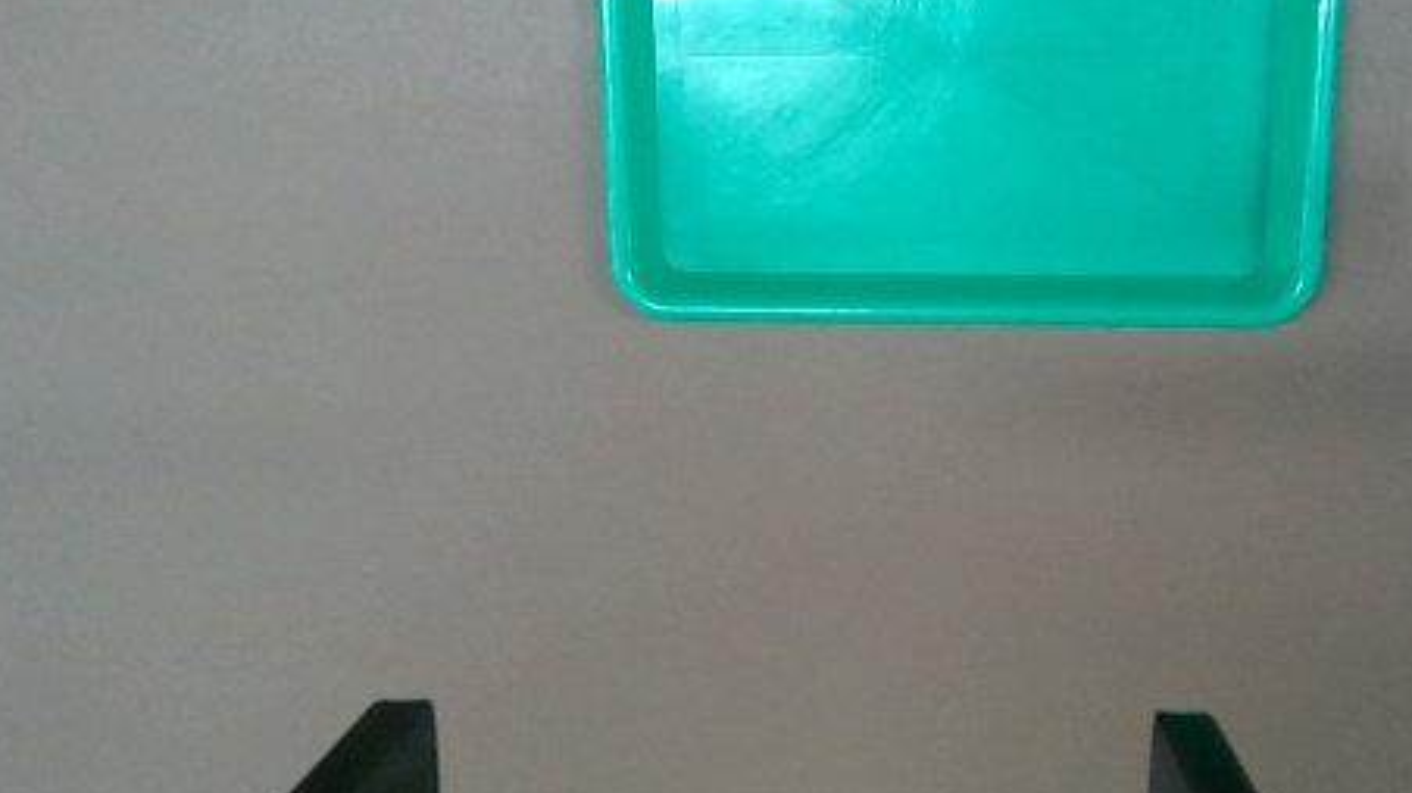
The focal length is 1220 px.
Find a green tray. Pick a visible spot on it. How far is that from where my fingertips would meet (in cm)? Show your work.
Where the fingertips would meet: at (796, 783), depth ≈ 16.4 cm
Green tray: at (969, 32), depth ≈ 57.5 cm
Ahead = object depth - fingertip depth = 57.5 - 16.4 = 41.1 cm
Right of the fingertips ≈ 5.7 cm
Down from the fingertips ≈ -20.1 cm
Total distance = sqrt(ahead^2 + right^2 + down^2) = sqrt(41.1^2 + 5.7^2 + (-20.1)^2) = 46.1 cm
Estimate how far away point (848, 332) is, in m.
0.612
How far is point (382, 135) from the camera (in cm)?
61.0
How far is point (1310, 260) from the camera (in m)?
0.562
